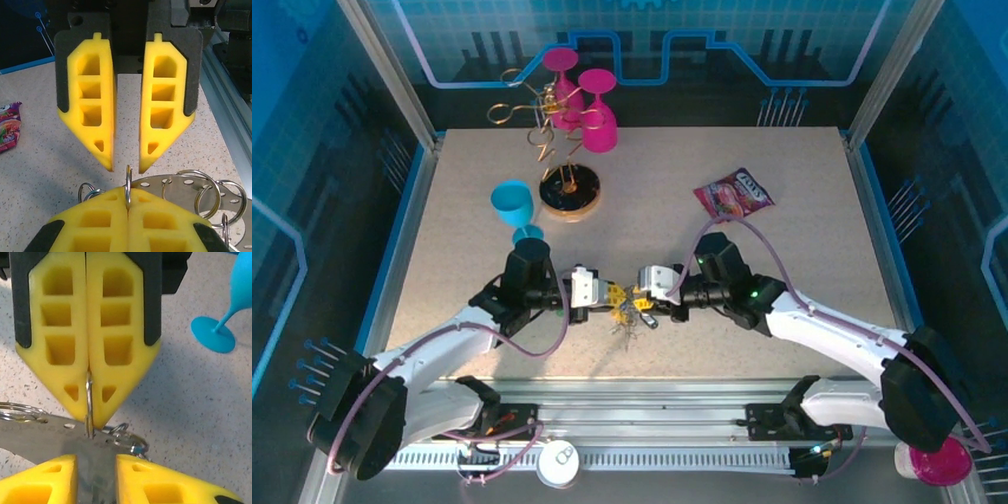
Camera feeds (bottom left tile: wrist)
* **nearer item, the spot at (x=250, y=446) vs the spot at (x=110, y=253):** the spot at (x=110, y=253)
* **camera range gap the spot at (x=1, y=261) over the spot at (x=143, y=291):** 0.9 in
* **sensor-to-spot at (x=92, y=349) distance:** 3.6 in
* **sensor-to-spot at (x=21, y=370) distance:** 11.4 in
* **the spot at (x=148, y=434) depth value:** 11.8 in
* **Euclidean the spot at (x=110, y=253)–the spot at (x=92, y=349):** 1.3 in
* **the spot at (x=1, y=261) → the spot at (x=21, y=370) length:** 7.4 in
